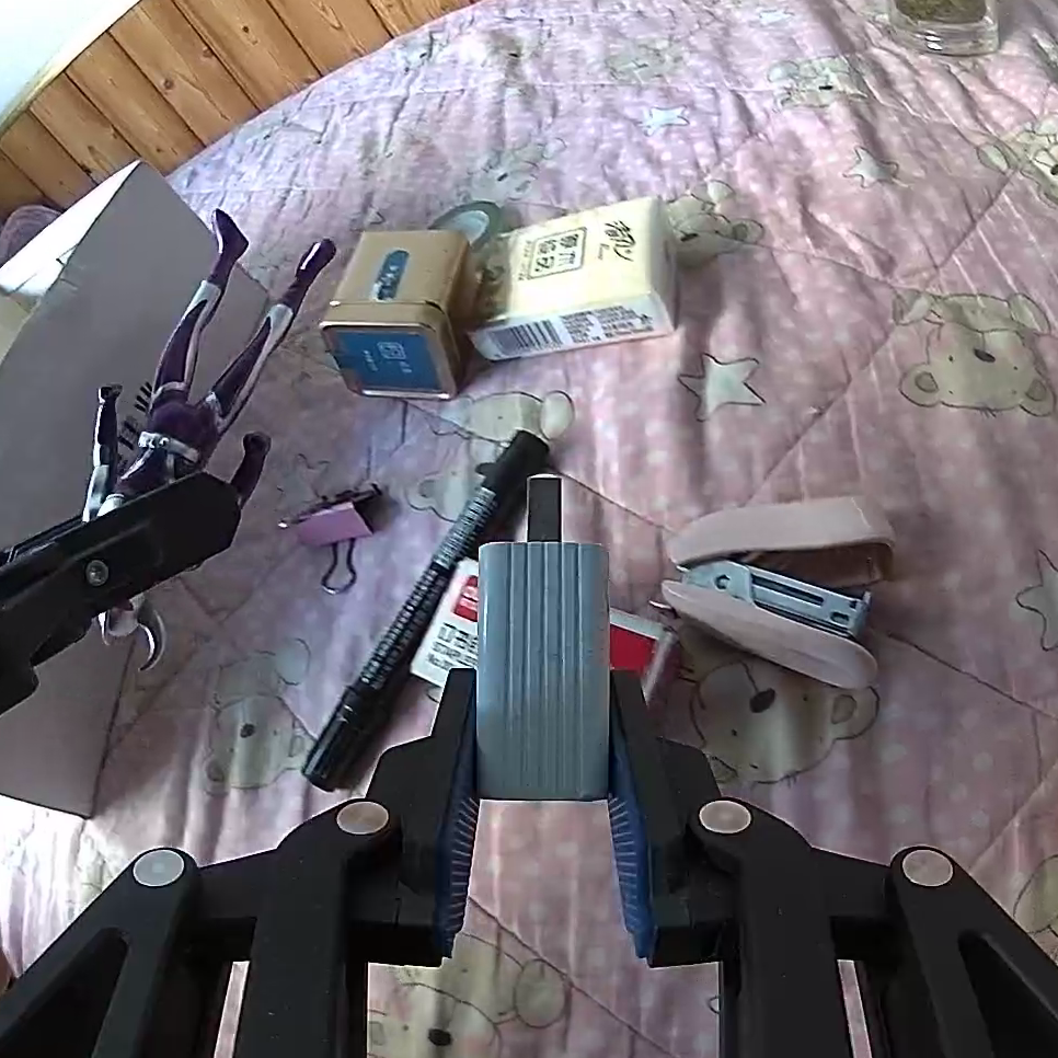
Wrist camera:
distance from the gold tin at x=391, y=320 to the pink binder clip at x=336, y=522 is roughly 0.08 m
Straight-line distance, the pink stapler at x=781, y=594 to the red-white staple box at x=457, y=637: 0.09 m.
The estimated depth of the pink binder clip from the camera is 0.24 m.
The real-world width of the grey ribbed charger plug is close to 0.02 m.
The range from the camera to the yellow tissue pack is 0.22 m.
